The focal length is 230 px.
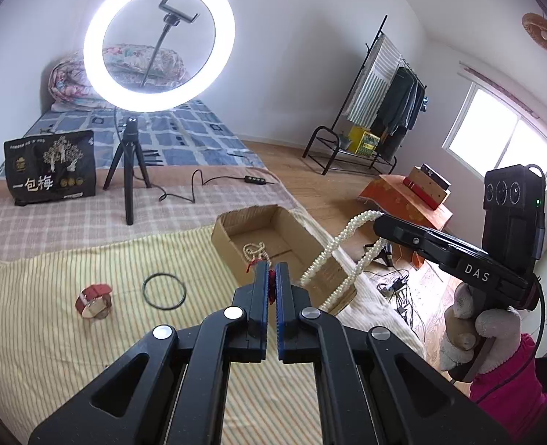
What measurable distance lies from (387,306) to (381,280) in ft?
2.24

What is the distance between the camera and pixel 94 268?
10.86 inches

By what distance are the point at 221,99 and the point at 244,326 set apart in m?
1.79

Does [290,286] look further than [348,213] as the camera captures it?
No

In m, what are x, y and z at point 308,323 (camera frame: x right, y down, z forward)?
(0.013, 0.036, 0.075)

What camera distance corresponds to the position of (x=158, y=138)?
2.384ft

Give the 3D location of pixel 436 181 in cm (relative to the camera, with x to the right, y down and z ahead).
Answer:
(142.2, -33.5, 157.5)

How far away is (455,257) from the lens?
0.11 metres

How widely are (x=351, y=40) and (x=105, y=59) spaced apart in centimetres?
227.0

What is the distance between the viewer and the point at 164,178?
527mm

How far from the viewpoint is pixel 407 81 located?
1655mm

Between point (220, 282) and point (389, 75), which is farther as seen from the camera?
point (389, 75)

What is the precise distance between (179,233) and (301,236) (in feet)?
0.82

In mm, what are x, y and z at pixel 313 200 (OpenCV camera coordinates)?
(268, -142, 1485)

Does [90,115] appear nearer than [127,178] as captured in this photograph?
No

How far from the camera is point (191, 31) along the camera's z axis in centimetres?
26.8

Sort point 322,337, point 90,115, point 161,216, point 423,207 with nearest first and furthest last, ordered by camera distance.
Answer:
1. point 322,337
2. point 161,216
3. point 90,115
4. point 423,207

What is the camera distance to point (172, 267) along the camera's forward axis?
35.1 cm

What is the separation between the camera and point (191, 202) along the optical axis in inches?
19.70

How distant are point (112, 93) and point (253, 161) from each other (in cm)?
62.1

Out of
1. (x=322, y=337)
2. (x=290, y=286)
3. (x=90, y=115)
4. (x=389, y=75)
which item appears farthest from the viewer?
(x=389, y=75)

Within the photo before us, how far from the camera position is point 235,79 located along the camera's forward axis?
57.37 inches

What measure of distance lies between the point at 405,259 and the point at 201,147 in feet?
4.72
